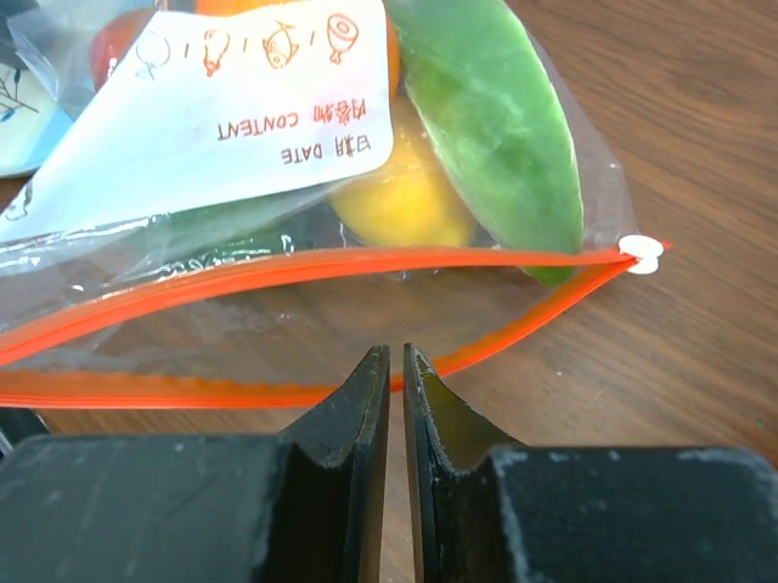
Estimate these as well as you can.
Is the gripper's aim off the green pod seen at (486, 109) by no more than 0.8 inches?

No.

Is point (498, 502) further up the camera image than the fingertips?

No.

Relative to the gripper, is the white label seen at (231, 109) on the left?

Yes.

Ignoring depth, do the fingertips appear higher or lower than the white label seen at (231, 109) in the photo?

In the photo, the fingertips appear lower than the white label seen at (231, 109).

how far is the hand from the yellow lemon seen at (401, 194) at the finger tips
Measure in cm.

About 8.4 centimeters straight-line.

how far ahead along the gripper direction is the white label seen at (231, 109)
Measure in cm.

7.6 centimeters from the fingertips.

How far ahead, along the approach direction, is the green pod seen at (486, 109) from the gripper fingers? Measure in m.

About 0.107 meters, forward only.

